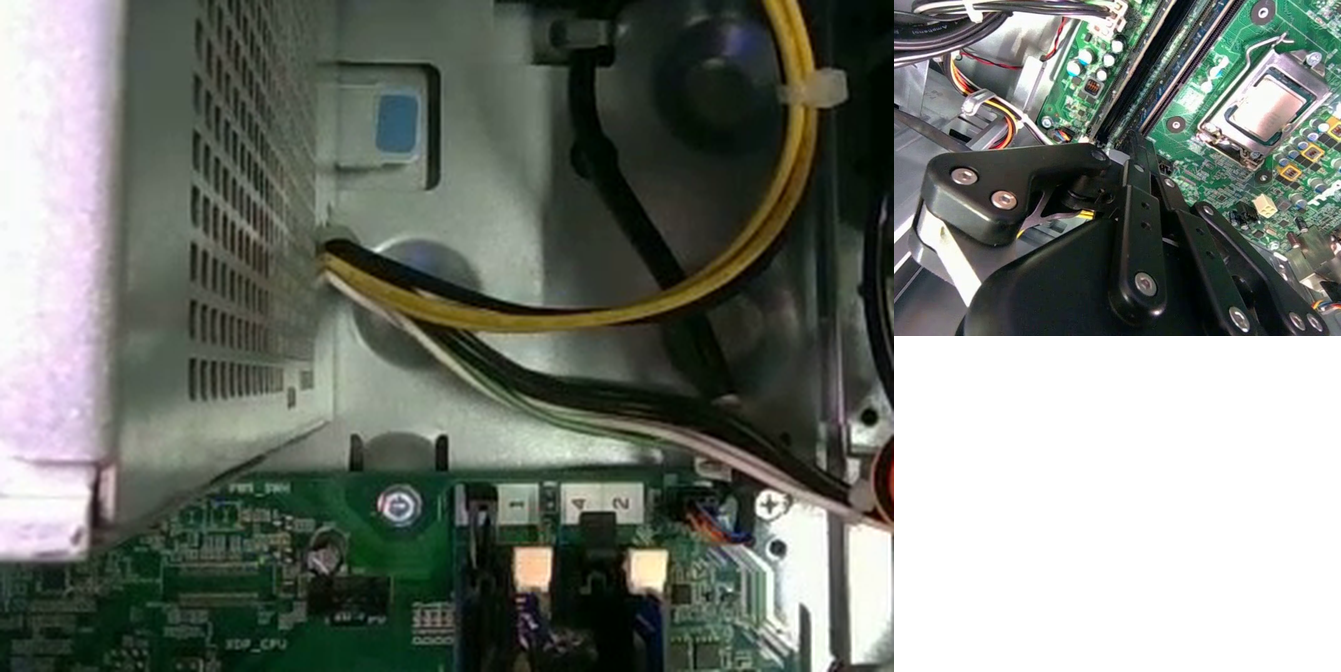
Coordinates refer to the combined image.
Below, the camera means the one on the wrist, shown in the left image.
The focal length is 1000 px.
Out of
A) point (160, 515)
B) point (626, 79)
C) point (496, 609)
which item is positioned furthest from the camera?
point (626, 79)

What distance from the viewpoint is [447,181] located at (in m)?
0.207

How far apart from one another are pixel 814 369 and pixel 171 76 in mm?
173

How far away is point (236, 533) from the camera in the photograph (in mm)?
192

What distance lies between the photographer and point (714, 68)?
0.210 metres

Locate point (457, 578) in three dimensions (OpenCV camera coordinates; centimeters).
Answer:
(0.2, 4.6, 19.2)

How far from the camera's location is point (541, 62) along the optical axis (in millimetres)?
209

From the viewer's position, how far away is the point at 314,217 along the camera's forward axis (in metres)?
0.167

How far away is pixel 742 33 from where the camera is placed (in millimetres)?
210

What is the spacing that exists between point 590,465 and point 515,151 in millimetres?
67

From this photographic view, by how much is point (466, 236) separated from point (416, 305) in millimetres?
37

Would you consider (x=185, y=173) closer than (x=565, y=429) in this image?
Yes

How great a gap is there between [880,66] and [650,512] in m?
0.101

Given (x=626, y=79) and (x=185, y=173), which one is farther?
(x=626, y=79)

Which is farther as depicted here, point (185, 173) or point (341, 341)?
point (341, 341)

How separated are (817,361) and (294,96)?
0.127m

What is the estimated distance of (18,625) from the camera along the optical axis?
0.621ft

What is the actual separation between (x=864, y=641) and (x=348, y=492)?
4.26 inches

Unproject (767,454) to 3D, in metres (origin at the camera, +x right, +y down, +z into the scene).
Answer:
(0.061, 0.022, 0.187)

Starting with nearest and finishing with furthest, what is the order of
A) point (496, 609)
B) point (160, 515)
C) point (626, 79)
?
point (160, 515) < point (496, 609) < point (626, 79)

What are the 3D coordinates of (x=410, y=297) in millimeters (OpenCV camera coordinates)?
(-6, -7, 174)

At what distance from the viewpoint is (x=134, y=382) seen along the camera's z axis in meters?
0.057

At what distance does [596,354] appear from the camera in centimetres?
20.5
